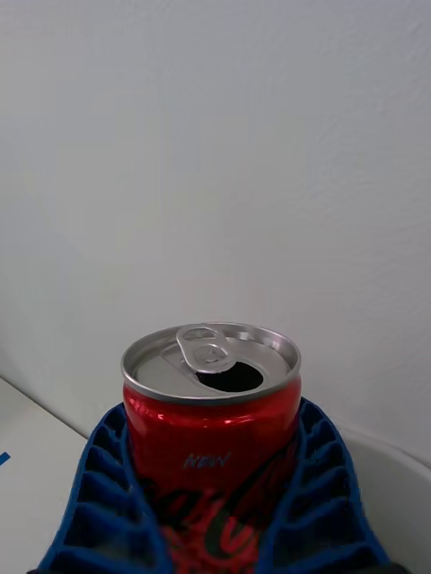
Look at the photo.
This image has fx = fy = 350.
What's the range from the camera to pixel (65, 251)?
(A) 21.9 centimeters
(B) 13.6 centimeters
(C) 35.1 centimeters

(C) 35.1 centimeters

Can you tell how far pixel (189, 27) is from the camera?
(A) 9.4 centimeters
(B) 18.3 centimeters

(B) 18.3 centimeters

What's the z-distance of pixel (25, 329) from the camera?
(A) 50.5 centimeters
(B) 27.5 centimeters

(A) 50.5 centimeters

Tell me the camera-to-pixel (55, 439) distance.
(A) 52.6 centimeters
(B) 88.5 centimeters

(A) 52.6 centimeters

